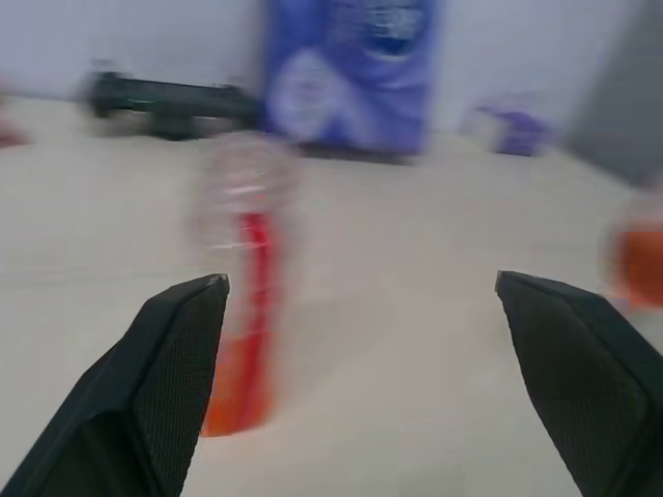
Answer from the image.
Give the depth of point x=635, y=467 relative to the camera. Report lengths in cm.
Roughly 6.1 centimeters.

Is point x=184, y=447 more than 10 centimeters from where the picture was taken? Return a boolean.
false

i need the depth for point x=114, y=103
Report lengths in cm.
It's 47.2 centimeters away.

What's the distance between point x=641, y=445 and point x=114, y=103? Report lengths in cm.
My estimate is 54.7 centimeters.

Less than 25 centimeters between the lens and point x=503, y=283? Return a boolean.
true

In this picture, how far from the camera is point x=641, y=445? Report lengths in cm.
Looks like 6.0 centimeters.

